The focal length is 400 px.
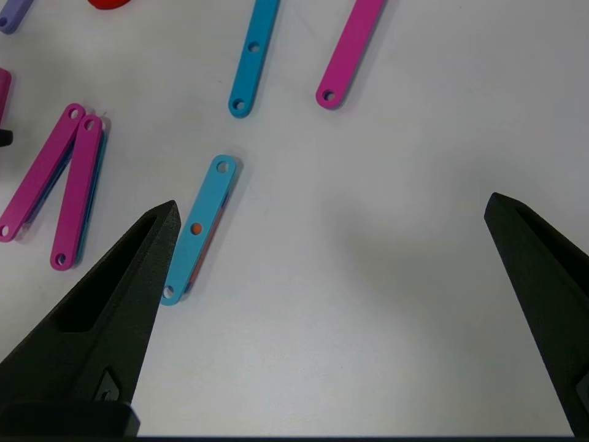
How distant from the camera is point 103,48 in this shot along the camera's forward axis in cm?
36.1

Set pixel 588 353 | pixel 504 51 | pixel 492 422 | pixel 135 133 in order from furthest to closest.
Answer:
pixel 135 133, pixel 504 51, pixel 492 422, pixel 588 353

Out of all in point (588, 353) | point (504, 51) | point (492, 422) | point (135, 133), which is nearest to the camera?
point (588, 353)

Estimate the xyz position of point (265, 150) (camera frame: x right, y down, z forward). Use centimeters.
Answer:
(-2.2, -5.5, 31.2)

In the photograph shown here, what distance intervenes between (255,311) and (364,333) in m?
0.078

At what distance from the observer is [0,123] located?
36.6cm

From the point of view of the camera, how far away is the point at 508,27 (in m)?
0.295

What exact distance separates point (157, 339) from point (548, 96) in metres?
0.333

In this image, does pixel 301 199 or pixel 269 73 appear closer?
pixel 301 199

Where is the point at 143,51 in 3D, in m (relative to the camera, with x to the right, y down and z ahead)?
(-0.132, -0.148, 0.352)

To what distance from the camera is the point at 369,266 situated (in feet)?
0.915

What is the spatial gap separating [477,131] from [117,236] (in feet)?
0.936

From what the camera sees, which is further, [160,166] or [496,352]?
[160,166]

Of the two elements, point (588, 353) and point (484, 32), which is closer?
point (588, 353)

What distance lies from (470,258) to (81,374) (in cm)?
25.1

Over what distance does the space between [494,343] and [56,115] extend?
0.395 m

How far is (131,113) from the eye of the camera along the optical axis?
1.120ft

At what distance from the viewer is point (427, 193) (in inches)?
11.09

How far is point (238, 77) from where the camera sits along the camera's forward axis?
0.319 m

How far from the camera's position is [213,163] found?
303 mm

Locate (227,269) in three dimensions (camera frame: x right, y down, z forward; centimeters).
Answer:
(-5.0, 3.6, 29.8)

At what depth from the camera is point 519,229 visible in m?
0.106

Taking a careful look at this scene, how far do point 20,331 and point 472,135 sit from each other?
0.380m
